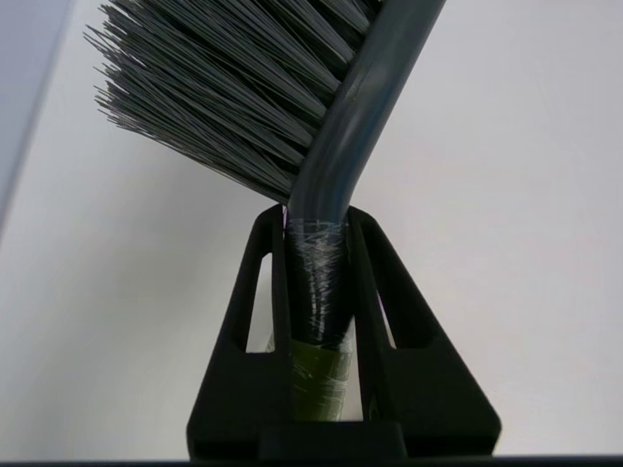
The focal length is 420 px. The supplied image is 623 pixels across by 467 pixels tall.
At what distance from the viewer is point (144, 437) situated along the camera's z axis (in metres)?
0.32

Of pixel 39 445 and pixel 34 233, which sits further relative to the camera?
pixel 34 233

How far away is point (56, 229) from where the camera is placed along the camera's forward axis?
35.6cm

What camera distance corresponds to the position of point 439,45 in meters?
0.35

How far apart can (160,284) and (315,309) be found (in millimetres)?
262

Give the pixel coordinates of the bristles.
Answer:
(228,98)

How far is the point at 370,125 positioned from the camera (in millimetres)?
109

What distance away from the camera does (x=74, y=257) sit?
1.147 feet

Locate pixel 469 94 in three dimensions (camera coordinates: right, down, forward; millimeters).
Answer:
(125, -111, 341)

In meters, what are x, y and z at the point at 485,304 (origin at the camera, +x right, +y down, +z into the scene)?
(0.126, 0.052, 0.311)

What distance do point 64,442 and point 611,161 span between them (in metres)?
0.48

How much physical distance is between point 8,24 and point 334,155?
14.10 inches

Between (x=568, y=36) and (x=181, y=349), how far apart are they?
39.4 cm

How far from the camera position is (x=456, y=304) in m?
0.31

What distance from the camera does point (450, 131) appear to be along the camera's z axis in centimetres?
33.7

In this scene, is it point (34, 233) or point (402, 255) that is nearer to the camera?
point (402, 255)

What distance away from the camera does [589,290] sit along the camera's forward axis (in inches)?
12.07
